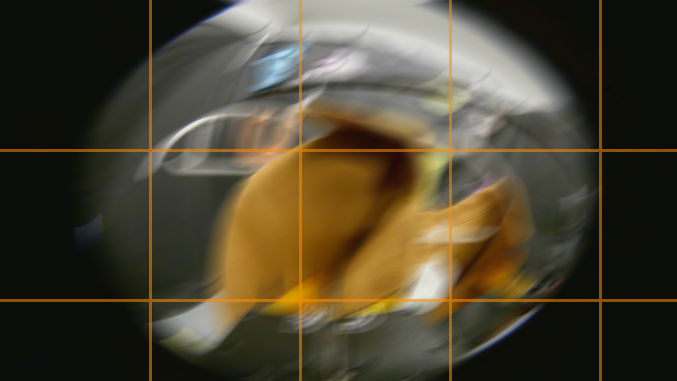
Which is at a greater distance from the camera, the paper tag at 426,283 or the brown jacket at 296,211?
the paper tag
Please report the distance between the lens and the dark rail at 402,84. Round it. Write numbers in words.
five inches
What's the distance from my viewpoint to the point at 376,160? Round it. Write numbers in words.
three inches
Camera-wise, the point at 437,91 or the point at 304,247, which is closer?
the point at 304,247
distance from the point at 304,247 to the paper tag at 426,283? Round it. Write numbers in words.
five inches
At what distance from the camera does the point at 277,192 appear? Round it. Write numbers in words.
four inches
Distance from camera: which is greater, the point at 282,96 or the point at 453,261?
the point at 282,96
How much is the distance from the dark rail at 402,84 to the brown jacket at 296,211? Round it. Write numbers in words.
seven inches
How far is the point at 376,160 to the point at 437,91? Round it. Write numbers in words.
five inches
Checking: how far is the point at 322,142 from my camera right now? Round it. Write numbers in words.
four inches
